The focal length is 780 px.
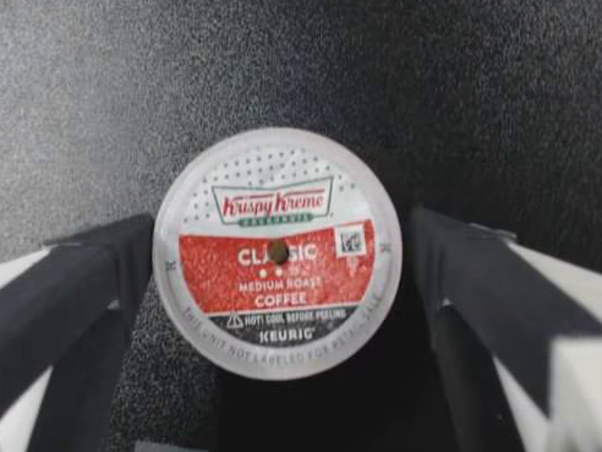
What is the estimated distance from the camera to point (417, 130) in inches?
7.67

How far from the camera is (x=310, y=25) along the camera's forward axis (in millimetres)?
198

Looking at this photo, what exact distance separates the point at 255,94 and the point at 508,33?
0.213ft

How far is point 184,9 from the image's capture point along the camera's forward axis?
0.650 feet

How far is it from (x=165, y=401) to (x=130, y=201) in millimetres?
50

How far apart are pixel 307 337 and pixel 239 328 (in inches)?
0.60

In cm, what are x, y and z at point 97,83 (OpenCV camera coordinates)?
(-5.2, -3.6, 19.6)

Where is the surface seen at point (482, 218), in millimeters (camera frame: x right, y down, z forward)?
(44, -2, 193)

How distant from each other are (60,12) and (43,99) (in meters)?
0.023

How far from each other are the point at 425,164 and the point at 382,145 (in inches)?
0.46

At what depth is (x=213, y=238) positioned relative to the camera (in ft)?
0.572

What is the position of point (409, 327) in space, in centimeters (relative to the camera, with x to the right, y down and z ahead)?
(2.6, 2.5, 19.0)

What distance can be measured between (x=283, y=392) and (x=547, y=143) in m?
0.089

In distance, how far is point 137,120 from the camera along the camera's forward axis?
0.195 meters

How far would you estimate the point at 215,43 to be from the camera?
0.647 feet

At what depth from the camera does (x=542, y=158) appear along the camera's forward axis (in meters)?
0.194

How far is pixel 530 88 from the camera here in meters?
0.196

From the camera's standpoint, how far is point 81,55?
0.646 feet
